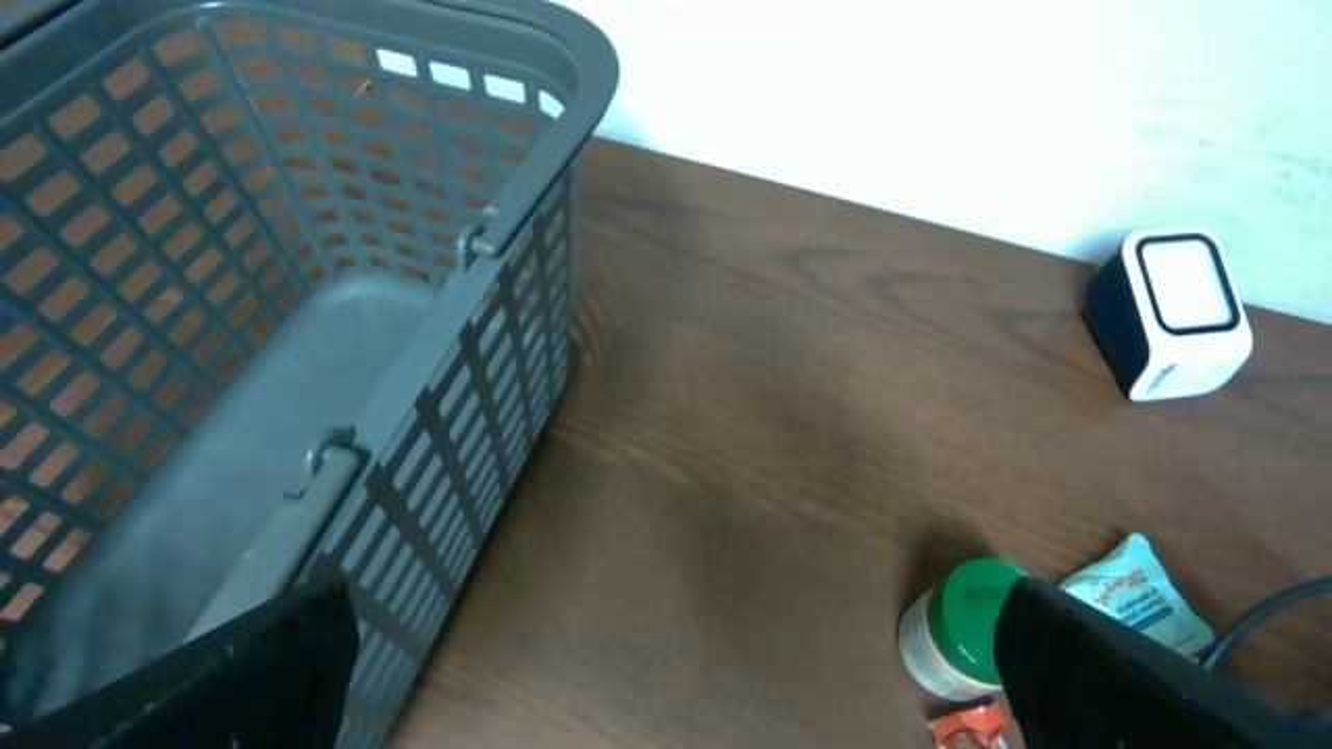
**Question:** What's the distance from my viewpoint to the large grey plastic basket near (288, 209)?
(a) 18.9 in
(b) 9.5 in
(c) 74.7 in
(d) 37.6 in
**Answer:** a

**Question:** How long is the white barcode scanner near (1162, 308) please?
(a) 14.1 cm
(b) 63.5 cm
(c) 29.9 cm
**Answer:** a

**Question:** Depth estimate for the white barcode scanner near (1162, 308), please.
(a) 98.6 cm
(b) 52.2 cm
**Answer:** b

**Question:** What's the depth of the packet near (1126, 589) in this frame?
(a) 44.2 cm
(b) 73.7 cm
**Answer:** a

